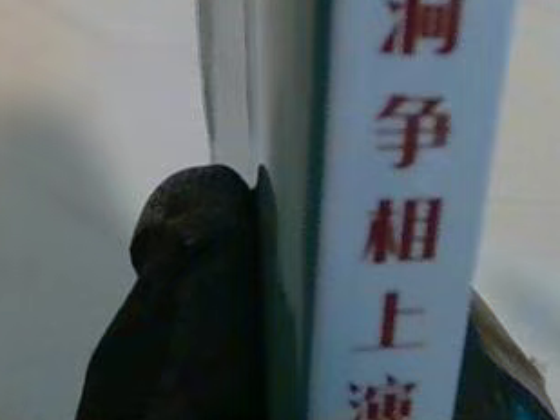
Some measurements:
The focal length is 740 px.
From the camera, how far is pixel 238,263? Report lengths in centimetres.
7.2 cm
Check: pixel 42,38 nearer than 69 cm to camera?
yep
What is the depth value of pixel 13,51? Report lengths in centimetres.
31.5 cm
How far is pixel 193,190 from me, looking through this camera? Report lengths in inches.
3.3 in
